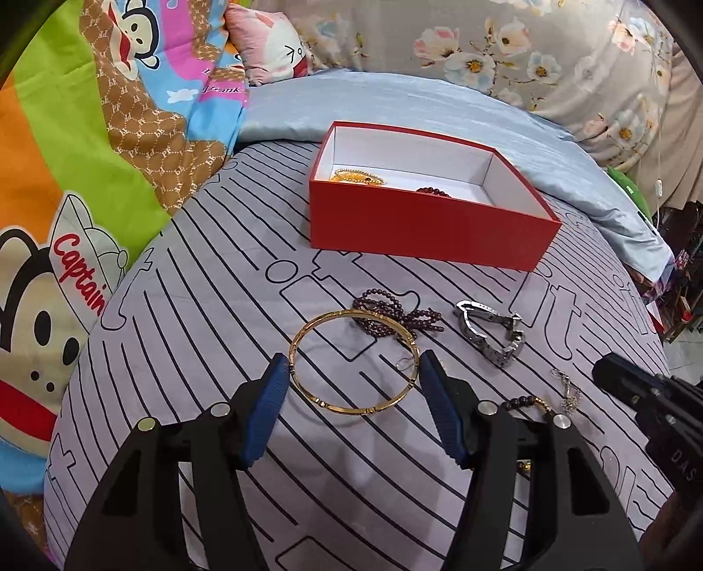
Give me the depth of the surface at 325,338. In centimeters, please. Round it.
18 cm

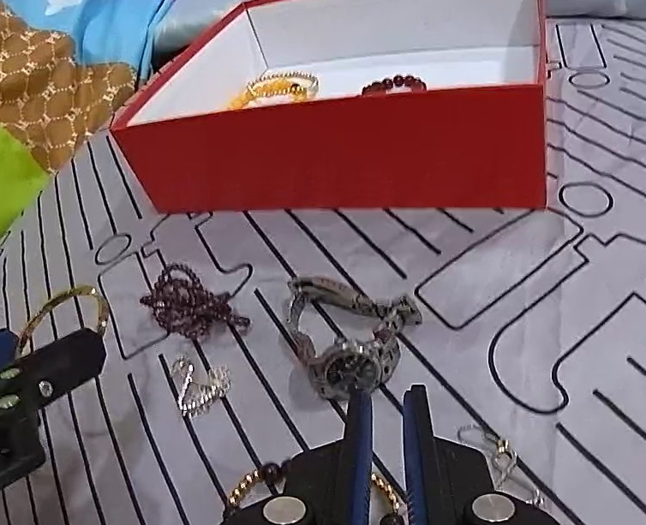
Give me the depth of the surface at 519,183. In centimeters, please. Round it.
22 cm

